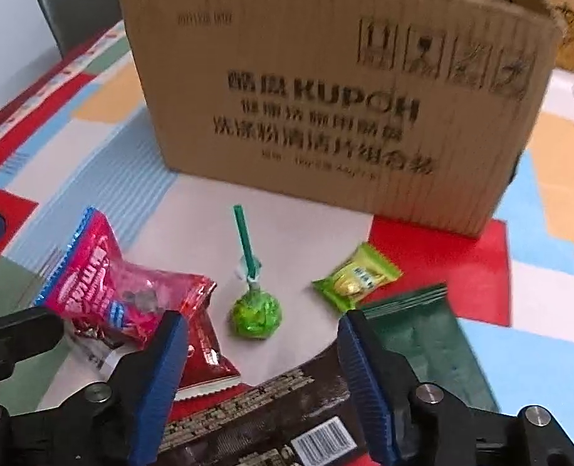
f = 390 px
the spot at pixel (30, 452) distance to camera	5.9 cm
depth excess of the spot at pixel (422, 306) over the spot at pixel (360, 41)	4.1 cm
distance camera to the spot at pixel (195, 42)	18.4 cm
